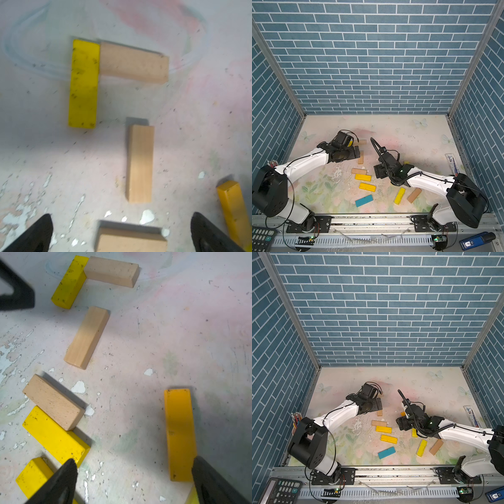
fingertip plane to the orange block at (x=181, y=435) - 5.2 cm
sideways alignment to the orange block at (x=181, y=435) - 5.4 cm right
